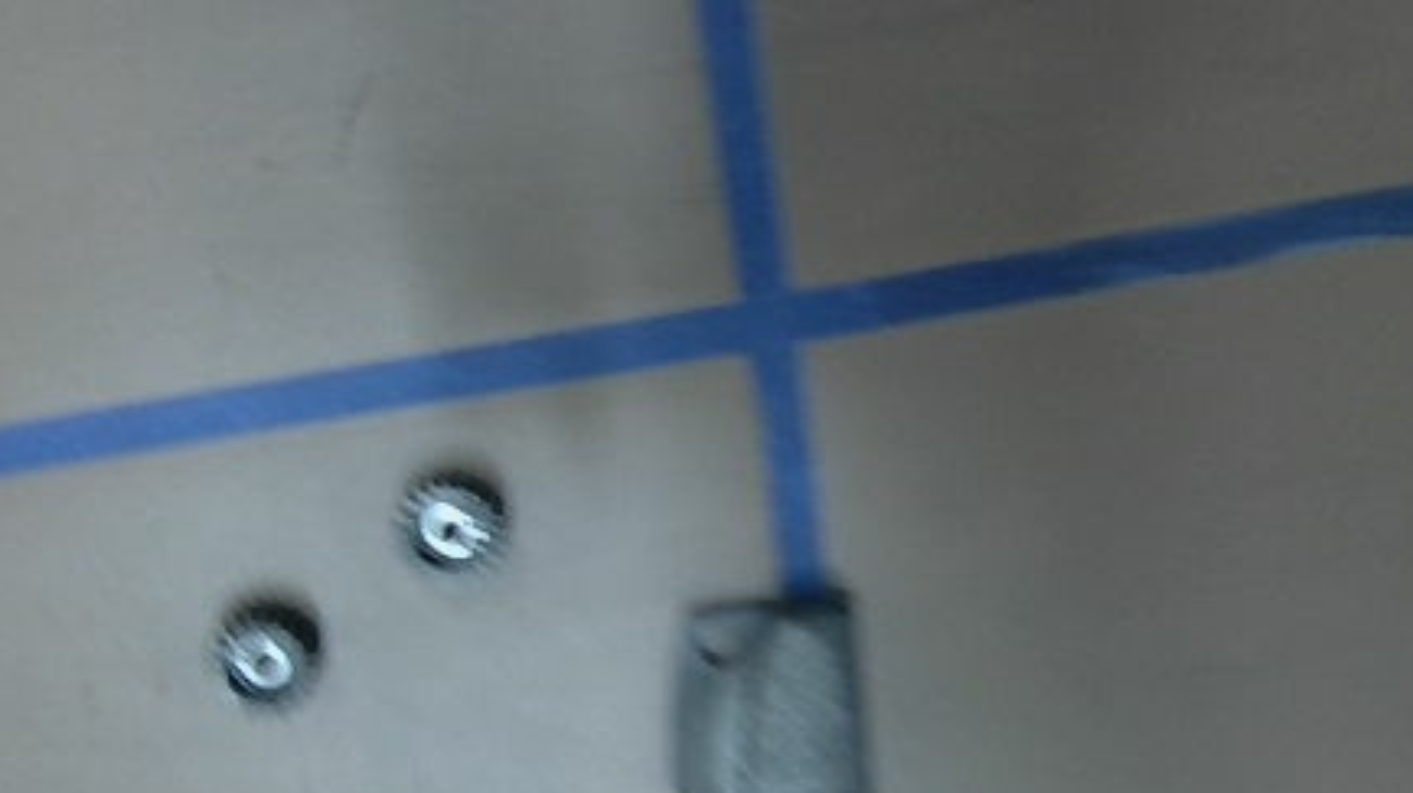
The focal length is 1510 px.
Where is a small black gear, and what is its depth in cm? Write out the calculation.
Location: (455, 520)
Opposite edges: (403, 523), (507, 523)
Size in pixels = 507 - 403 = 104 px
Actual size: about 2.1 cm
Distance from the camera = focal length * actual size / size in pixels = 1510 * 2.1 / 104 = 30.5 cm
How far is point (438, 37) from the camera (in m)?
0.275
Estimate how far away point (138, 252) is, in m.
0.285
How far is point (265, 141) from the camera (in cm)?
28.0
